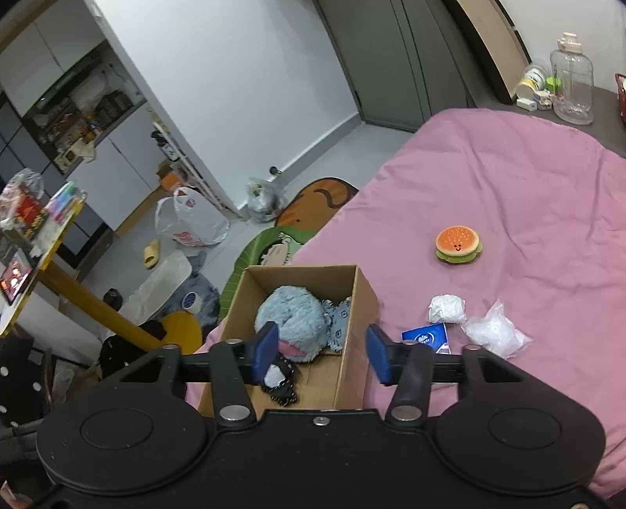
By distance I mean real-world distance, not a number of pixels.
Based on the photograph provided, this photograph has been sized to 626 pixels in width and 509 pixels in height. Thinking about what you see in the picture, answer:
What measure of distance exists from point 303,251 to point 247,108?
100.1 centimetres

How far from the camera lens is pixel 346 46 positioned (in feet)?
3.96

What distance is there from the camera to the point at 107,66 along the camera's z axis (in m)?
1.60

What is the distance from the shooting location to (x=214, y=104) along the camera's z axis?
106.0cm

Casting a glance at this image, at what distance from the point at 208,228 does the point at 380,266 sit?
43.38 inches

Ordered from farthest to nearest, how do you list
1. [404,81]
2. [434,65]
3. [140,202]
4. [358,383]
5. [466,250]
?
1. [140,202]
2. [404,81]
3. [434,65]
4. [466,250]
5. [358,383]

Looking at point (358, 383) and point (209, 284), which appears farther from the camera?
point (209, 284)

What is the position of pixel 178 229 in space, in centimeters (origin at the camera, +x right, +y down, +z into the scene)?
(-66.9, -13.4, 124.8)

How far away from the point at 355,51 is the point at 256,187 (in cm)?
86.4

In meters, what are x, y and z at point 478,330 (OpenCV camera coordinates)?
(0.166, 0.077, 0.271)

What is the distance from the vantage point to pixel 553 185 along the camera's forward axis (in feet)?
1.14

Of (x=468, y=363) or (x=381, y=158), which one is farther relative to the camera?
(x=381, y=158)

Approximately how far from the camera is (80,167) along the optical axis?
156.0 centimetres

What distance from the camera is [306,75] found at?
125.5 cm

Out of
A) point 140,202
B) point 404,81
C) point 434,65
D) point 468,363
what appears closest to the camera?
point 468,363

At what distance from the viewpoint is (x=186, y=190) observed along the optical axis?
1.16m

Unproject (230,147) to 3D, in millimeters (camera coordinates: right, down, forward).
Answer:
(-408, -496, 1206)

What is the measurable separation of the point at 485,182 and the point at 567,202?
0.14m

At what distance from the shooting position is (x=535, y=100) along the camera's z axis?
1.681 ft

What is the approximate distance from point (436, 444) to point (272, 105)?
142.7cm

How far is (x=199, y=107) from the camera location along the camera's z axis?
40.45 inches

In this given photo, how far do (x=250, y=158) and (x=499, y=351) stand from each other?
1.29 m

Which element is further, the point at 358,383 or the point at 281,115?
the point at 281,115
